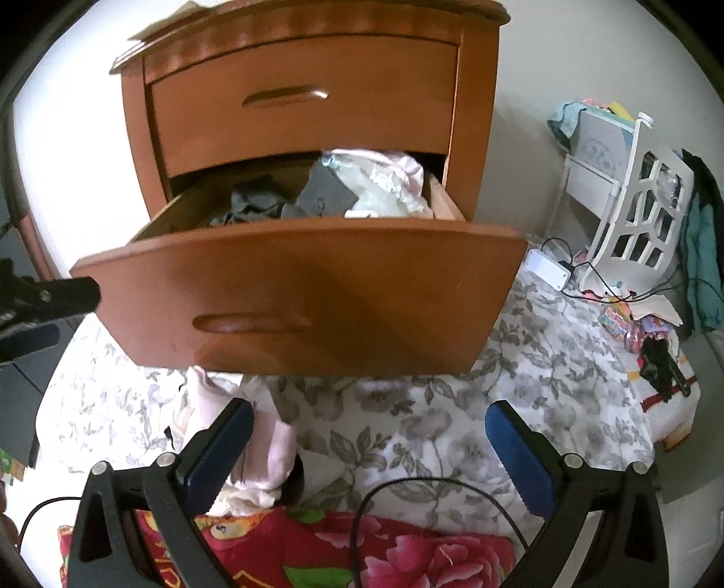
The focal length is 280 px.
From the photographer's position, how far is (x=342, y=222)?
5.87 inches

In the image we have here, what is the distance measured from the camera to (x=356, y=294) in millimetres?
179

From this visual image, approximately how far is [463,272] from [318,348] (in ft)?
0.41

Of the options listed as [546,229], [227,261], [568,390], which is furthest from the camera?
[546,229]

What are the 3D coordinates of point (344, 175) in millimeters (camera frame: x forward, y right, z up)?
(288, -25, 163)

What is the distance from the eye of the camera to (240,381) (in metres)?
0.25

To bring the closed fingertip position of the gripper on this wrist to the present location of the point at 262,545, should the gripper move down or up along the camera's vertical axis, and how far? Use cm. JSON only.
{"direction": "down", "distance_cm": 11.4}

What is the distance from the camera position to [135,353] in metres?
0.23

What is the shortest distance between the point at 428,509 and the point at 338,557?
0.17 meters

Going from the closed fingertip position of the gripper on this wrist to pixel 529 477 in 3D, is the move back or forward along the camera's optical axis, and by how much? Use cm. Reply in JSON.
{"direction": "back", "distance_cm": 6.1}

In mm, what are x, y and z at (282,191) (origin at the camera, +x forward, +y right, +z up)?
(405, -137, 207)

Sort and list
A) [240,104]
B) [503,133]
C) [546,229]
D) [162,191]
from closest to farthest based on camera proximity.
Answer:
[240,104] → [162,191] → [503,133] → [546,229]

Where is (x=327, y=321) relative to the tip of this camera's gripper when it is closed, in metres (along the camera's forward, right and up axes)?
(0.067, -0.029, 0.035)

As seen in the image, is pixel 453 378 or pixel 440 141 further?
pixel 453 378

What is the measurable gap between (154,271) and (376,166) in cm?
24.1

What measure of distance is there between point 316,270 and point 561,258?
0.75 metres

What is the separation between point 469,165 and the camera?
28.7 centimetres

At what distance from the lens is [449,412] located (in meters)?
0.35

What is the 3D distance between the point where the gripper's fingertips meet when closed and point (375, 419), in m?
0.23

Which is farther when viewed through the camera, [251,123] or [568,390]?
[568,390]

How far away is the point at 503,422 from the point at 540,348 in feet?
1.36

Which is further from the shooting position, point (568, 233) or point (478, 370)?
point (568, 233)

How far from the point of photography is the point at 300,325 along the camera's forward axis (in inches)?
7.85

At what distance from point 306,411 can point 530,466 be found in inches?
12.53

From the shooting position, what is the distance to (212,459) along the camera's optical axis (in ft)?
0.24

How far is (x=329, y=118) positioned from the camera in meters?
0.25

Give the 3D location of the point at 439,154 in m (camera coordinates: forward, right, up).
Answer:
(0.313, 0.096, 0.217)
